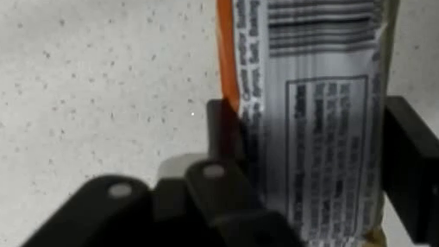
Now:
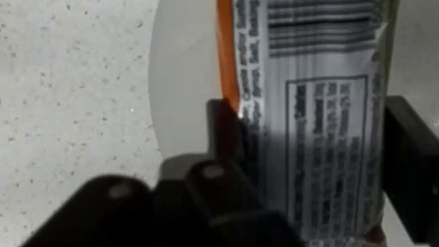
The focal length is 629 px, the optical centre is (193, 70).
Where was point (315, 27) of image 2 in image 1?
moved
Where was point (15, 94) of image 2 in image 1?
out of view
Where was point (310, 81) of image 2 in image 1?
moved
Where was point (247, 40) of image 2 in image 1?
moved
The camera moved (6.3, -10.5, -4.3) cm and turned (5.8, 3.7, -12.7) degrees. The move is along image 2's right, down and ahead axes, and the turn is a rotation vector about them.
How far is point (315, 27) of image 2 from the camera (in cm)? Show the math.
Match in image 1: it moved, so can't triangulate
Depth ≈ 13.9 cm
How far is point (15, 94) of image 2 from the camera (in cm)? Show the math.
Match in image 1: out of view, so can't triangulate
Depth ≈ 33.2 cm
